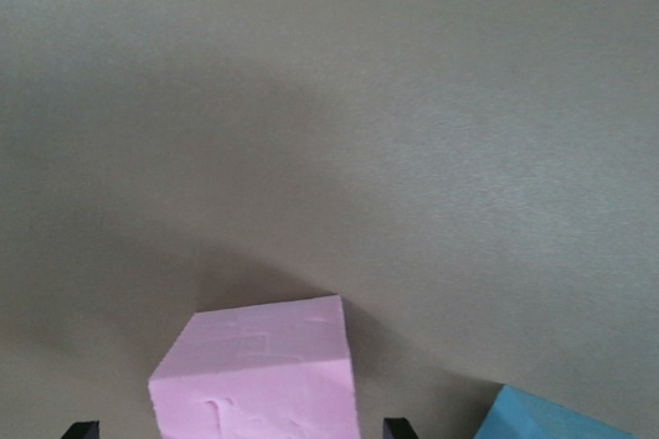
Prompt: Give the end-effector-frame move to the pink block at (261, 416), all three parts.
Response: 0.007 m to the right, then 0.014 m up, then 0.019 m back

